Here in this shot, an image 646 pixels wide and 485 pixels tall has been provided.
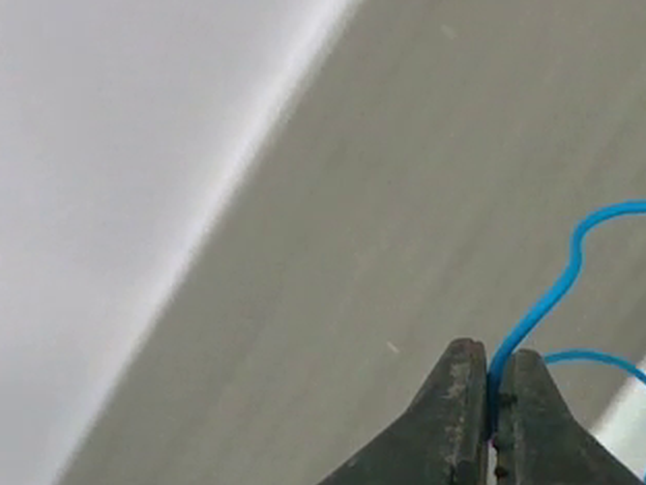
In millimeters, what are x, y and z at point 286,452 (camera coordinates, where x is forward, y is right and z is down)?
(520, -18, 119)

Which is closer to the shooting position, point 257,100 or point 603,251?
point 603,251

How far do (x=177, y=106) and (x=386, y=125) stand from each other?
12.1cm

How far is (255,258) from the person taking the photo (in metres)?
0.56

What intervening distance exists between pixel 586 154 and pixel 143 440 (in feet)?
1.12

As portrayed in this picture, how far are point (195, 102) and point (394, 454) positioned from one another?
46.6 centimetres

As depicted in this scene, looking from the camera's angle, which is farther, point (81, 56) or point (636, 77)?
point (81, 56)

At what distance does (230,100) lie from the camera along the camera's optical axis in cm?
55.8

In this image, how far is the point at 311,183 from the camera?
54.1cm

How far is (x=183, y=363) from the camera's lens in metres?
0.59

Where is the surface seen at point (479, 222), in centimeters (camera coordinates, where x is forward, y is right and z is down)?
(45.9, 8.2, -1.0)

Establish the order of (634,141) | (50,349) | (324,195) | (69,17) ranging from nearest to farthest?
(634,141), (69,17), (324,195), (50,349)

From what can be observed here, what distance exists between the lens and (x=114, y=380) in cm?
62.8

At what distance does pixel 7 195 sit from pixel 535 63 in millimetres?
288

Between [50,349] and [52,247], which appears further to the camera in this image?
[50,349]

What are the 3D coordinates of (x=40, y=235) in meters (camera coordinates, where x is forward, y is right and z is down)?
(0.541, -0.154, -0.004)

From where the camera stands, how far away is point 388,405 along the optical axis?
47.9 cm

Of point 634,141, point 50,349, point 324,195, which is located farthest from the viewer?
point 50,349

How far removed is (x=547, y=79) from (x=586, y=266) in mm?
100

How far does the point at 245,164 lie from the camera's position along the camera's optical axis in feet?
1.90

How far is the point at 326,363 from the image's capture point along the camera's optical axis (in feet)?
1.68

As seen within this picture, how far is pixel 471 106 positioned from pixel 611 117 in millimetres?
83

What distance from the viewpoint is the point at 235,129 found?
57.1 centimetres
